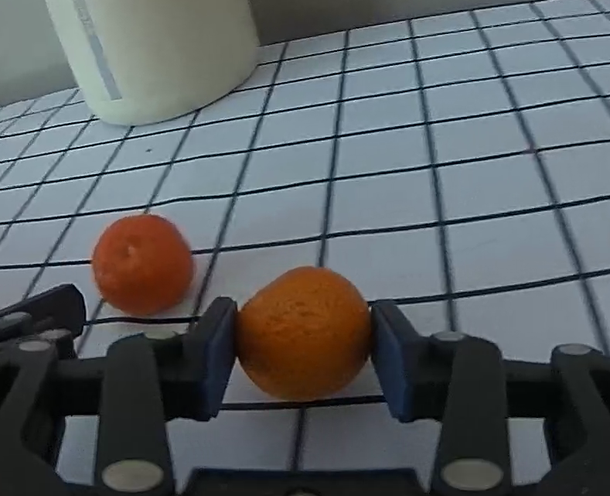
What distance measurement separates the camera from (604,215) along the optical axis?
0.20 meters

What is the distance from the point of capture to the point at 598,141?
0.774 ft

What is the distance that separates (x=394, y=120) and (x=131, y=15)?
0.547ft

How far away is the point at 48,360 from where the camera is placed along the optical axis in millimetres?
86

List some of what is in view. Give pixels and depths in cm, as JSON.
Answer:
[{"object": "orange", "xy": [304, 333], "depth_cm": 12.5}]

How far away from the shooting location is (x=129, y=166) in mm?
326

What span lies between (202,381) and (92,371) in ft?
0.06

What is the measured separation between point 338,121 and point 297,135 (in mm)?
24

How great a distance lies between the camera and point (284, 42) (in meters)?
0.42

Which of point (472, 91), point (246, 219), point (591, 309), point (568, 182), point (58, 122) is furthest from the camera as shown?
point (58, 122)

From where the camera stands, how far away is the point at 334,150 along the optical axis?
0.933 ft

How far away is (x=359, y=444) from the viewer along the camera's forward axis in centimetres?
15.9

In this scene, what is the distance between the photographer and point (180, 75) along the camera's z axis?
1.118 ft

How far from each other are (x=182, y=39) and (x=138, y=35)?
0.089 feet

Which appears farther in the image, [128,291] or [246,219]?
[246,219]

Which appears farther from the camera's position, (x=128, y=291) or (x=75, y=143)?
(x=75, y=143)

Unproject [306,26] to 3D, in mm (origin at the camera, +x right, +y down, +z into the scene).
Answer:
(1, -177, 441)

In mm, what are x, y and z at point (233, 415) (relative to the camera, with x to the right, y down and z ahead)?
(-23, 53, 177)
